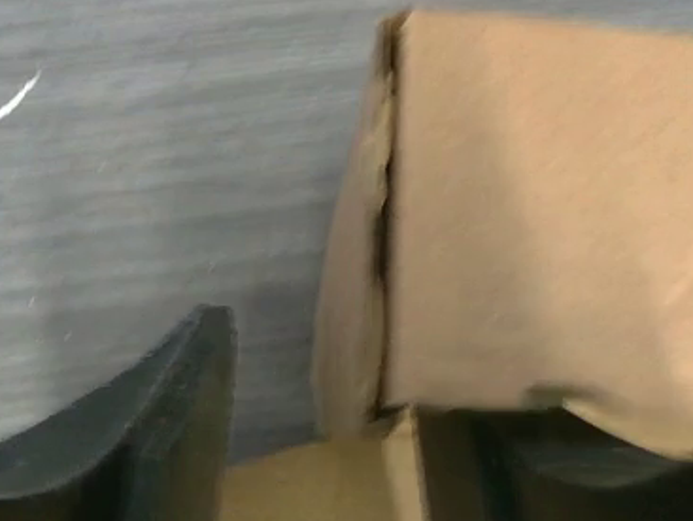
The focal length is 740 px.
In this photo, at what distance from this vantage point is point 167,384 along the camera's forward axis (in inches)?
4.10

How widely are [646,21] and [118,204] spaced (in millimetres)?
143

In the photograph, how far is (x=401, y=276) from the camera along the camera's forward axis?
0.295ft

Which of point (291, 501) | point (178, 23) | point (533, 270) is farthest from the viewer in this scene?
point (178, 23)

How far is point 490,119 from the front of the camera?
0.09 meters

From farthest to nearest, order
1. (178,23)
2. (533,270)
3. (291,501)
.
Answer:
(178,23) → (291,501) → (533,270)

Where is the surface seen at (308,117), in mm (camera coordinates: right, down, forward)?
(-9, -35, 181)

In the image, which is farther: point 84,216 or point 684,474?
point 84,216

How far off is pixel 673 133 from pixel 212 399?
0.08 m

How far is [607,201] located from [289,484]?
98 millimetres

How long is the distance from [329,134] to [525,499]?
12.5 cm

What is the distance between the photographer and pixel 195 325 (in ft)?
0.44

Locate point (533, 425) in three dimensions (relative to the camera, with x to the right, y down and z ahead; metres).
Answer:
(0.022, 0.020, 0.089)

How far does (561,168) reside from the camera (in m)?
0.09

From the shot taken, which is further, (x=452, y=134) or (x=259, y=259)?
(x=259, y=259)

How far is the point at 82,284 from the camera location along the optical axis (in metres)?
0.17

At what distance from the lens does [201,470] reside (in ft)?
0.39

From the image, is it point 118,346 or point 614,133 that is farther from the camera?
point 118,346

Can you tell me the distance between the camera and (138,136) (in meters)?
0.18

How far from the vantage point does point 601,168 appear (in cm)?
9.3

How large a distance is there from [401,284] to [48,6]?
0.458ft

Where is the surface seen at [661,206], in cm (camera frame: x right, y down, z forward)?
(3.9, -0.7, 9.2)
